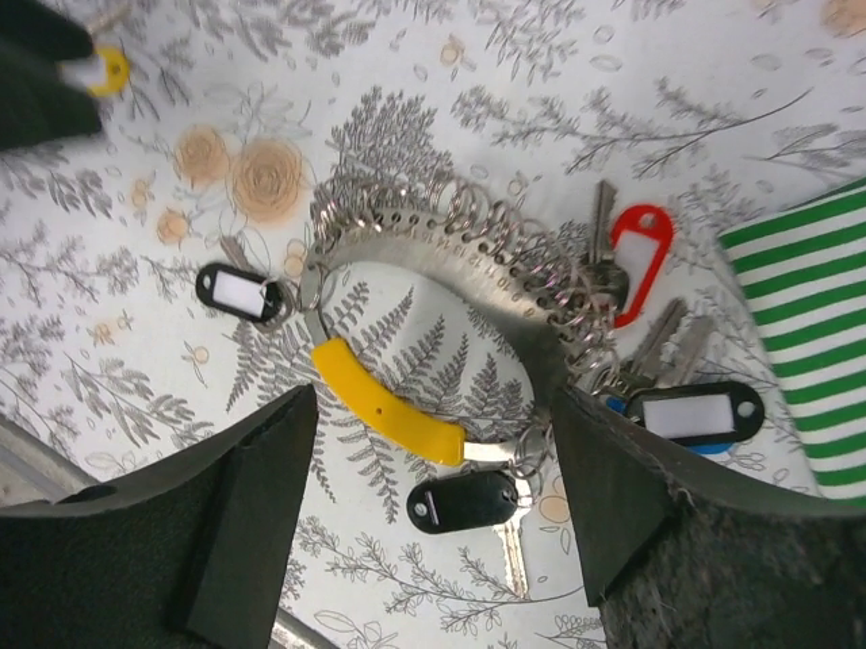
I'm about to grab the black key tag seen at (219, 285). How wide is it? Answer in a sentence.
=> The physical width of the black key tag seen at (219, 285) comes out to 21 mm.
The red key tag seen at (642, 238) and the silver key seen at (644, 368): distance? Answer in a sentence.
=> A straight line from the red key tag seen at (642, 238) to the silver key seen at (644, 368) would be 49 mm long.
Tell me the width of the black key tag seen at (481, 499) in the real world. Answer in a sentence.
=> For the black key tag seen at (481, 499), the width is 23 mm.
